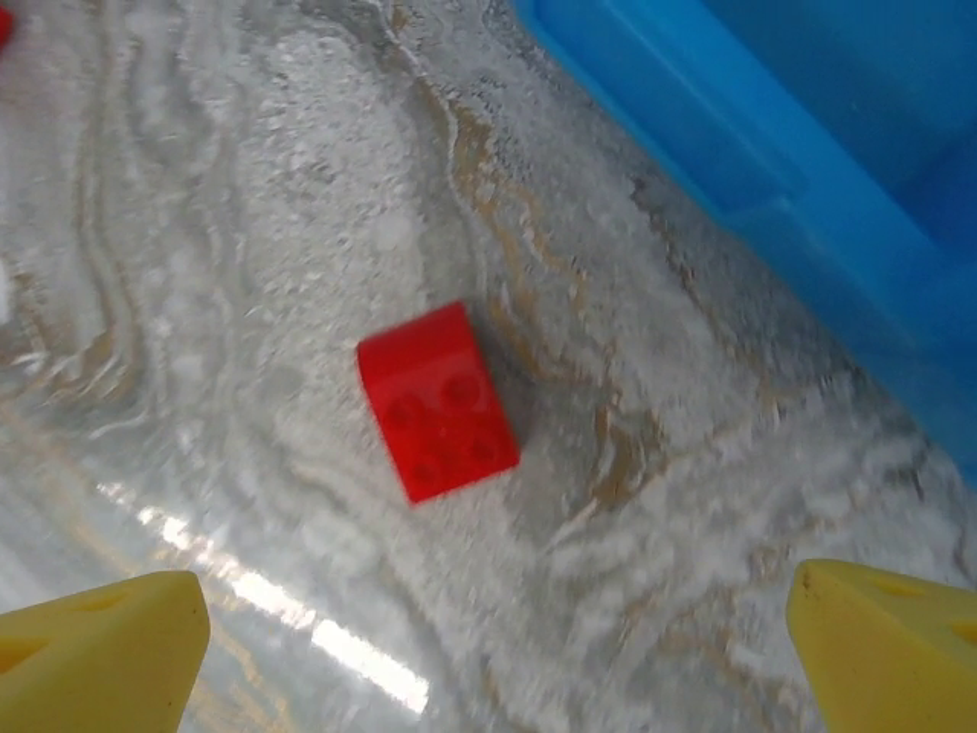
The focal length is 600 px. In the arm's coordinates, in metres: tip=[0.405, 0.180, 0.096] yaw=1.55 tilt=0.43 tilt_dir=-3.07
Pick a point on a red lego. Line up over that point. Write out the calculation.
Red lego: pixel (432, 397)
Spot straight below the gripper: (507, 486)
Offset right in the picture ≈ -0.019 m
Offset up in the picture ≈ 0.028 m
Picture right, in the arm's axes = (cos(yaw), sin(yaw)) = (cos(1.55), sin(1.55)) = (0.021, 1.000)
Picture up, in the arm's axes = (-sin(yaw), cos(yaw)) = (-1.000, 0.021)
Move = offset right * picture right + offset up * picture up = -0.019 * (0.021, 1.000) + 0.028 * (-1.000, 0.021) = (-0.028, -0.018) m
New position = tip + move = (0.405, 0.180) + (-0.028, -0.018) = (0.377, 0.162) m
Length of the move = sqrt((-0.028)^2 + (-0.018)^2) = 0.033 m
Already lined up (within 0.02 m)? 0.033 >= 0.02, so no
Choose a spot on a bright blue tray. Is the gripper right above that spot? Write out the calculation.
Bright blue tray: pixel (880, 202)
Spot straight below the gripper: (507, 486)
Offset right in the picture ≈ 0.072 m
Offset up in the picture ≈ 0.065 m
Picture right, in the arm's axes = (cos(yaw), sin(yaw)) = (cos(1.55), sin(1.55)) = (0.021, 1.000)
Picture up, in the arm's axes = (-sin(yaw), cos(yaw)) = (-1.000, 0.021)
Move = offset right * picture right + offset up * picture up = 0.072 * (0.021, 1.000) + 0.065 * (-1.000, 0.021) = (-0.063, 0.073) m
New position = tip + move = (0.405, 0.180) + (-0.063, 0.073) = (0.342, 0.253) m
Length of the move = sqrt((-0.063)^2 + 0.073^2) = 0.096 m
Lined up (within 0.02 m)? 0.096 >= 0.02, so no
